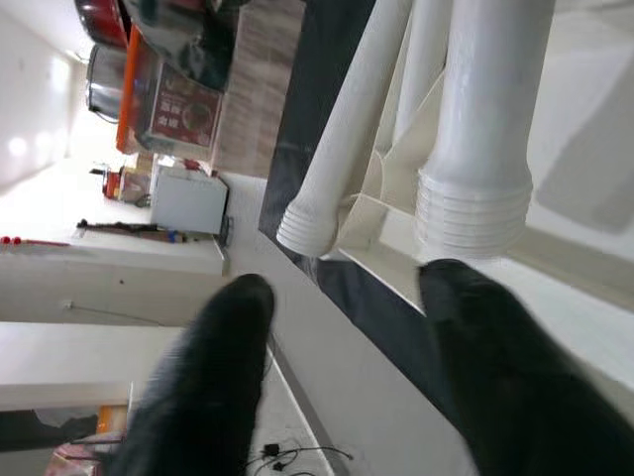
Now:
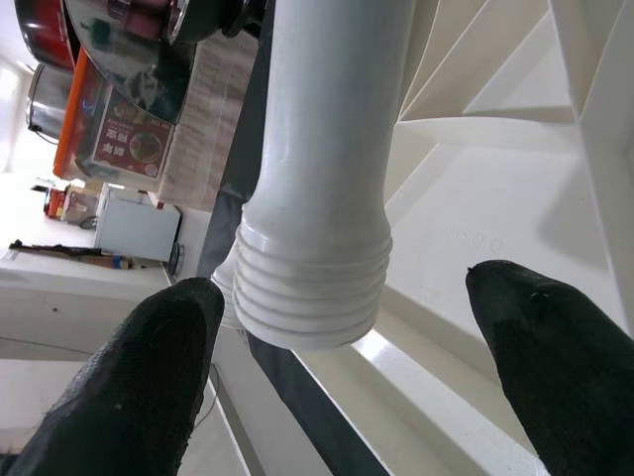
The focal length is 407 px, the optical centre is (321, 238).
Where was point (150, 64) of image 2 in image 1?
[195, 35]
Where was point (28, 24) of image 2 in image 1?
[83, 6]
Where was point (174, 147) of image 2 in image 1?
[224, 115]
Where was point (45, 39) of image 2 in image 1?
[98, 19]
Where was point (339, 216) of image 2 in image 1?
moved
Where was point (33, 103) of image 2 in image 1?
[91, 85]
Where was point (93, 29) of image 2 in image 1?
[141, 4]
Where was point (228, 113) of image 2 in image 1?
[273, 78]
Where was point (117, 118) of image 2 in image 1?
[169, 91]
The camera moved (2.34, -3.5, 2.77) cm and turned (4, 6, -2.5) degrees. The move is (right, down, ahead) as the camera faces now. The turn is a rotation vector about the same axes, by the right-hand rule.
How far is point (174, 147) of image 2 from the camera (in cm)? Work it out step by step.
Same point in image 1: (224, 115)
Lens distortion: small
With the camera's turn undone = (224, 115) rotated by (-4, -6, 2.5) degrees = (185, 137)
Parallax in x = 185 - 174 = 11 px
Pixels from centre = 185 - 321 = -136 px
Depth = (focal length × move right - pixels from centre × move ahead) / parallax = (407 × 2.34 - (-136) × 2.77) / 11 = (952.38 - (-376.72)) / 11 = 1329.1 / 11 = 120.8 cm
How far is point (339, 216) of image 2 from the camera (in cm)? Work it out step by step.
Same point in image 1: it moved, so can't triangulate
Depth ≈ 10.1 cm
